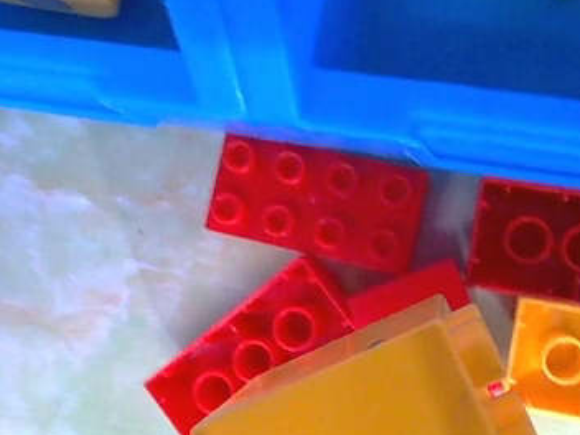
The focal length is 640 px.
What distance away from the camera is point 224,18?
13.8cm

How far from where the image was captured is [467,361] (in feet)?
0.281

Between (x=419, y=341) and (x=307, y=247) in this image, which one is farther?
(x=307, y=247)

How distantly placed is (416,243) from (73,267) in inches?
4.82

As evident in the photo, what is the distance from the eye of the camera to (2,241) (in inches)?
9.58

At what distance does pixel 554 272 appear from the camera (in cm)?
17.5

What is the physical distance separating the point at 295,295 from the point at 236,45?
8.0 cm

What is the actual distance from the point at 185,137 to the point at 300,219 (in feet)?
0.191

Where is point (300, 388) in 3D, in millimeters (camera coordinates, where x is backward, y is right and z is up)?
(-83, 1, -22)

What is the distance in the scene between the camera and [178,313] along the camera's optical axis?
224 millimetres

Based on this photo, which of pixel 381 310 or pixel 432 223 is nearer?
pixel 381 310

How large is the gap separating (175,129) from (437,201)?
0.093m

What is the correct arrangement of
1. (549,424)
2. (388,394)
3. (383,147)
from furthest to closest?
(549,424)
(383,147)
(388,394)

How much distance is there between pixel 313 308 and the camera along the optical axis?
19.1 cm

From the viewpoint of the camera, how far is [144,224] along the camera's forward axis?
0.752 feet

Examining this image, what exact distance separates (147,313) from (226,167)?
0.064 metres

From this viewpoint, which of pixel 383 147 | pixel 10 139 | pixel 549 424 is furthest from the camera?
pixel 10 139

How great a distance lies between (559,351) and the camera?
6.74 inches

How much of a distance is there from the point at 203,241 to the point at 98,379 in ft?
0.203

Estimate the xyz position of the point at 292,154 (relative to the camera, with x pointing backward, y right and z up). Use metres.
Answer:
(-0.191, 0.001, 0.018)

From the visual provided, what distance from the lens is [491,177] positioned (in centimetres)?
17.6

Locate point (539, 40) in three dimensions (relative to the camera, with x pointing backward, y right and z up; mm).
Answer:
(-195, 78, 55)

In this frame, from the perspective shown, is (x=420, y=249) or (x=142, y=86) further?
(x=420, y=249)
